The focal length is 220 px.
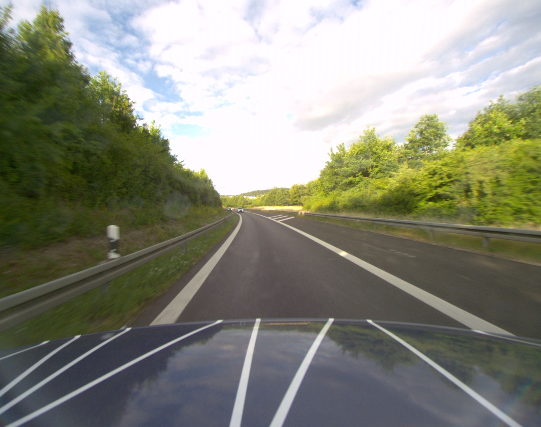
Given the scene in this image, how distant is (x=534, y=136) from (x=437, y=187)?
11.6m

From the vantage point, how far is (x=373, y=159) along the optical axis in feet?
91.0

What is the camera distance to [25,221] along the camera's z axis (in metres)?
5.12

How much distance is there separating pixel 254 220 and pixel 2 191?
23037 millimetres

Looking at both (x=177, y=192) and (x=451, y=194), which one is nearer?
(x=451, y=194)

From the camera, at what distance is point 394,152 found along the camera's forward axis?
96.2ft

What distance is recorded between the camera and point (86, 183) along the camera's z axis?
871 cm

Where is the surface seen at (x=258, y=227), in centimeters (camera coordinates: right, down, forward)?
(-105, 117, 1777)

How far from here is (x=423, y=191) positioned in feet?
46.5

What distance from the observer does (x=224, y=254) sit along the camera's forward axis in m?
7.91

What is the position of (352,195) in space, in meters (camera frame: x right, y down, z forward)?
(9.48, -2.09, 25.92)

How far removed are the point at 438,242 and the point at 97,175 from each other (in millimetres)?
14358

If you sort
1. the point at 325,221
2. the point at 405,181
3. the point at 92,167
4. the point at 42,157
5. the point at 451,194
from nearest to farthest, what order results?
the point at 42,157, the point at 92,167, the point at 451,194, the point at 405,181, the point at 325,221

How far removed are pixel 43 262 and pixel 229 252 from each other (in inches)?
205

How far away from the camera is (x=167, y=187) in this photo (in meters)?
17.4

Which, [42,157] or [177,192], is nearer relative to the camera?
[42,157]

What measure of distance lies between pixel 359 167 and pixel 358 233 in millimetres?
18294

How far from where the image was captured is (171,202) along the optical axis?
18583 millimetres

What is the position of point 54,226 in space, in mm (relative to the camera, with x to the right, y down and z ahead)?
(-5817, 349, 5482)

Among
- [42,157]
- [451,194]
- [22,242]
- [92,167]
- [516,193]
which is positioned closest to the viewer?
[22,242]

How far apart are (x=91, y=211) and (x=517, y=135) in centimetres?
2899

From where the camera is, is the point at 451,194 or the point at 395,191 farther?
the point at 395,191

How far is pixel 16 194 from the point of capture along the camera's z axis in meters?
5.87
